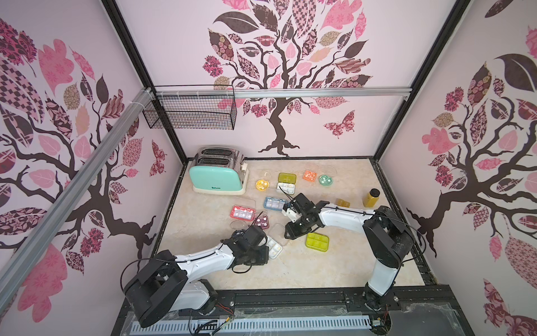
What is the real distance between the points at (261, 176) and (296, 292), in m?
0.594
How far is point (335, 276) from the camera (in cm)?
81.6
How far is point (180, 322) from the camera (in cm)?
71.3
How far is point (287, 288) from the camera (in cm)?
79.1
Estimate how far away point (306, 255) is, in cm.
87.0
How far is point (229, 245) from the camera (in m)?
0.625
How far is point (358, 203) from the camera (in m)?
1.034
